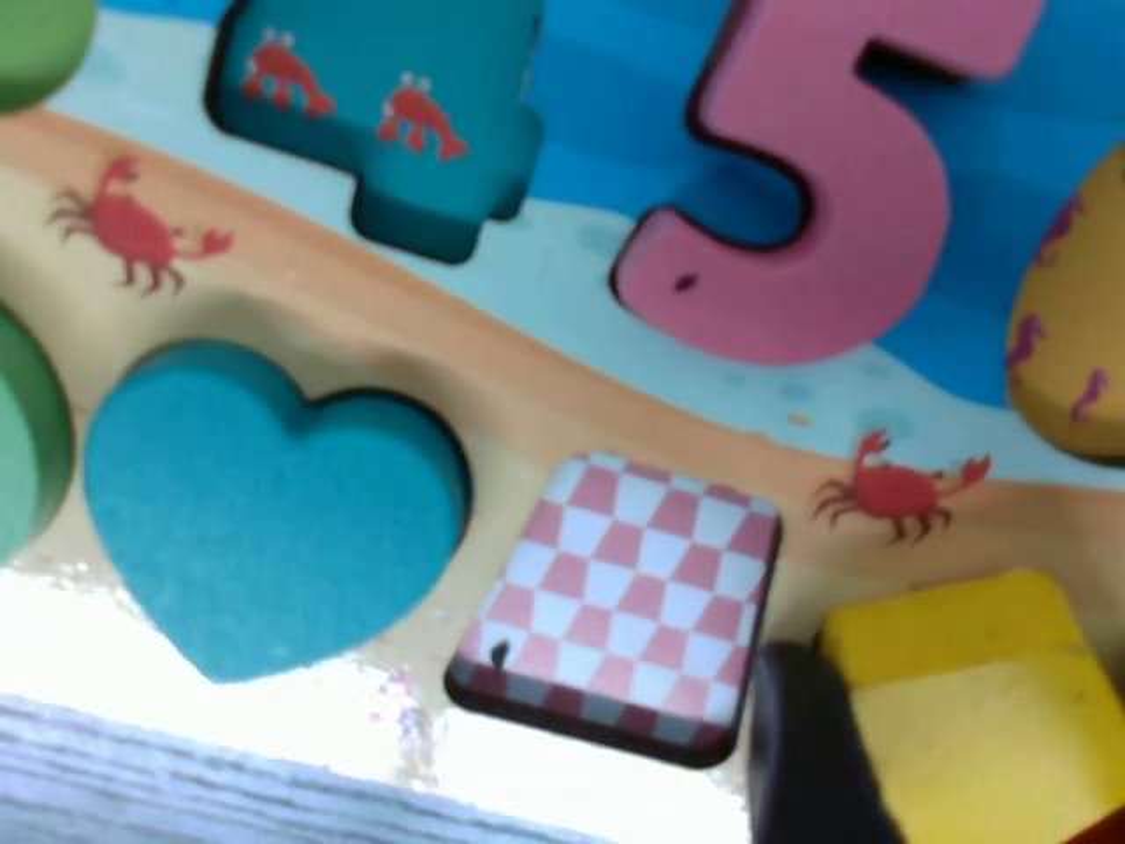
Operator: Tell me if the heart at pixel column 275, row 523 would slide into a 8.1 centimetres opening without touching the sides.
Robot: yes
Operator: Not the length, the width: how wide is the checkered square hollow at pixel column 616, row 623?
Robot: 2.7 centimetres
